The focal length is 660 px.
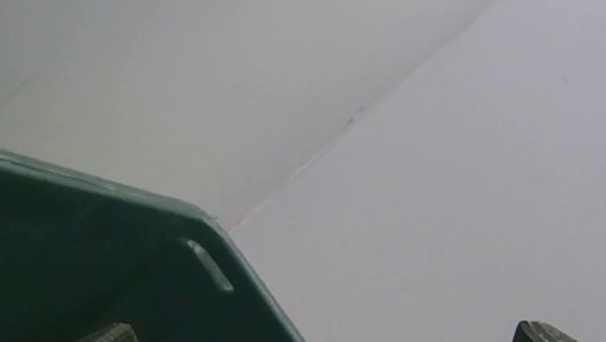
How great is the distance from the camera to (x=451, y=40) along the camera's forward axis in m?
0.820

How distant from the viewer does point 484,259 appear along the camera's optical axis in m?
0.791

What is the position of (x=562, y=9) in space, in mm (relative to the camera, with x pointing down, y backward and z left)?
(-189, -782, -307)

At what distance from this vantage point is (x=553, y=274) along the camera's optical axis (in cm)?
76.5

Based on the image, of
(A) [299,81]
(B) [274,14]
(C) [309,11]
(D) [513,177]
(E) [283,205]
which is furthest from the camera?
(E) [283,205]

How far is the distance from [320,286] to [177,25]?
20.15 inches

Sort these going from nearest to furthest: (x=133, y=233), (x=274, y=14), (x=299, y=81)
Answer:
(x=133, y=233) < (x=274, y=14) < (x=299, y=81)

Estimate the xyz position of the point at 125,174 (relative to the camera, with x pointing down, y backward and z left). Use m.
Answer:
(0.004, -0.520, 0.134)

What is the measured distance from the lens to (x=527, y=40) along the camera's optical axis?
0.792 m

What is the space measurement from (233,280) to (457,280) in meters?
0.510

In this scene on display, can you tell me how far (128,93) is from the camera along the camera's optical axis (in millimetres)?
430

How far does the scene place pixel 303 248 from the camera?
33.85 inches

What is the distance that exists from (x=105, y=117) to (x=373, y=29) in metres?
0.290

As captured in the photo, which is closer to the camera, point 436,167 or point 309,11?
point 309,11

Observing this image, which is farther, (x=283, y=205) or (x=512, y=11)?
(x=283, y=205)

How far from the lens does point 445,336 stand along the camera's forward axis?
80.0cm

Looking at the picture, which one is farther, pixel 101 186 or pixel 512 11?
pixel 512 11

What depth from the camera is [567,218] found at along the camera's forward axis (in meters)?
0.765

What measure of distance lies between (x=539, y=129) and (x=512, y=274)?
177mm

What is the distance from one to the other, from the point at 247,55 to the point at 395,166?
37.5 cm

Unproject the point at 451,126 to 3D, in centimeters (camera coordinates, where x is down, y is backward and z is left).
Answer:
(-5.3, -81.3, -18.4)

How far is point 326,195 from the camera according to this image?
85.5 cm

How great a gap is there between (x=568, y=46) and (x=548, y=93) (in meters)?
0.058
